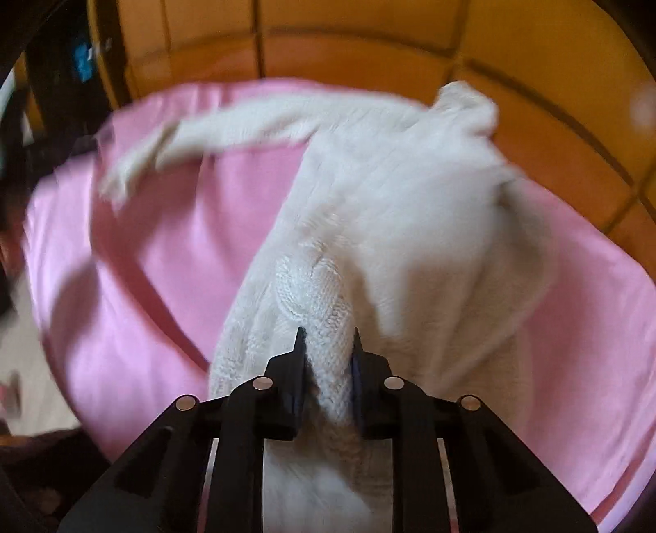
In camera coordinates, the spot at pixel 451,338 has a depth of 15cm.
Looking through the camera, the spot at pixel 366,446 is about 8cm away.
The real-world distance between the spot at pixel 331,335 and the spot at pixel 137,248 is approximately 22cm.
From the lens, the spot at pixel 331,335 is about 10cm away.
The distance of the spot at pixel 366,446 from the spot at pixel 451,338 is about 10cm.
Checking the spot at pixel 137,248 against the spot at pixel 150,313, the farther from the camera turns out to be the spot at pixel 137,248.
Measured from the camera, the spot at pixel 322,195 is 21cm away.
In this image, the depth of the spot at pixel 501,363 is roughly 14cm.
